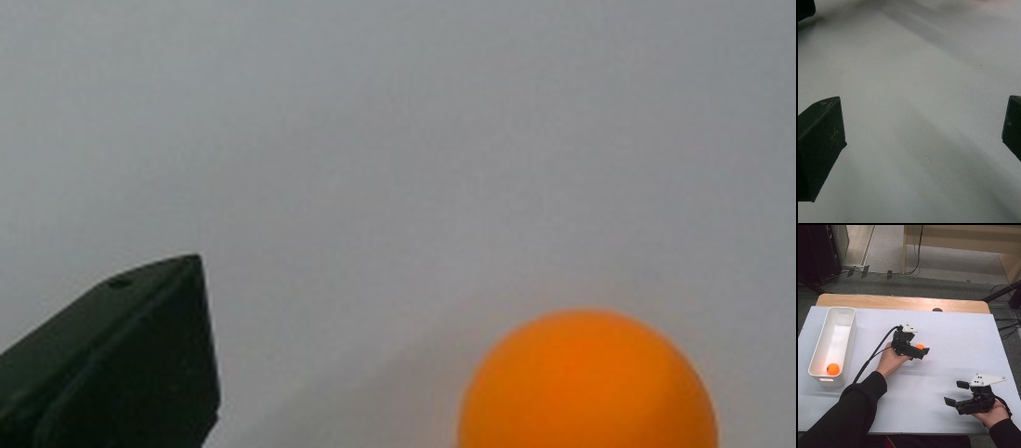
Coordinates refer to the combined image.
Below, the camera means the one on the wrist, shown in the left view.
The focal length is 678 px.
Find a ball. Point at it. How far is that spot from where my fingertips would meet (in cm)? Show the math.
Where the fingertips would meet: at (533, 282), depth ≈ 11.2 cm
Ball: at (586, 440), depth ≈ 9.4 cm
Ahead = object depth − fingertip depth = 9.4 − 11.2 = -1.8 cm
Right of the fingertips ≈ 0.6 cm
Down from the fingertips ≈ 2.1 cm
Distance = √(ahead² + right² + down²) = √((-1.8)² + 0.6² + 2.1²) = 2.8 cm
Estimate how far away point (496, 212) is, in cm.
15.7
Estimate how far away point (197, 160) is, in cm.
15.3
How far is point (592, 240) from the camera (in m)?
0.16
